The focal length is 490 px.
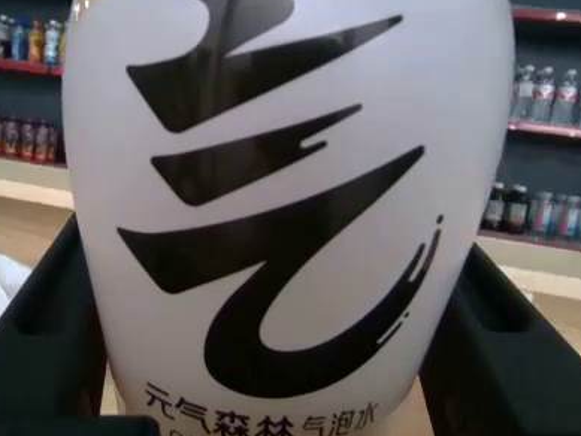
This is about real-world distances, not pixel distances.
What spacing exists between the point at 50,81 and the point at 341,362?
2.21 metres

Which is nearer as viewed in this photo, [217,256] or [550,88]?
[217,256]

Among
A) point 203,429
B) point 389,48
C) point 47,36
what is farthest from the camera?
point 47,36

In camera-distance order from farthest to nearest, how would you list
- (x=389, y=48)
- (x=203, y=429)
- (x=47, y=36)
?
(x=47, y=36) > (x=203, y=429) > (x=389, y=48)

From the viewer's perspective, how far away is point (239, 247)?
0.07 m

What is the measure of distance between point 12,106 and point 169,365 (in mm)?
2276

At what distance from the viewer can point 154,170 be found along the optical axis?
61 millimetres

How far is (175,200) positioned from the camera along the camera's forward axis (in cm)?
6.2

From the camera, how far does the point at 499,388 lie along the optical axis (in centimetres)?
7.5

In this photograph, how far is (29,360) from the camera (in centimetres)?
6.9

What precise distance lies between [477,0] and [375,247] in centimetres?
3.4

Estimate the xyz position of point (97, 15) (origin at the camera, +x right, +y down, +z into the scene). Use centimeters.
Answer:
(-2.5, -2.6, 5.9)

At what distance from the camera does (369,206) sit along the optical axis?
6.6 cm

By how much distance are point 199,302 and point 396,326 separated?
0.03 meters

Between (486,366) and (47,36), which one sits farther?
(47,36)

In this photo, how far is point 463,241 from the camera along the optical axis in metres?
0.08

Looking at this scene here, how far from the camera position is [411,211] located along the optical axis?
6.9 centimetres

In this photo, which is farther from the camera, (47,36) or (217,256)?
(47,36)

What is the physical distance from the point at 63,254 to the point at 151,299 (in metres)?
0.03

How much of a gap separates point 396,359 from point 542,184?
2.17m

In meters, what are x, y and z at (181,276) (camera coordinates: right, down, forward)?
(-0.015, 0.008, 0.067)

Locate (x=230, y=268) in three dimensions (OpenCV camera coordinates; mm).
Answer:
(-8, 7, 66)

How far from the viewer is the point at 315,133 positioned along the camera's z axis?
6.0cm
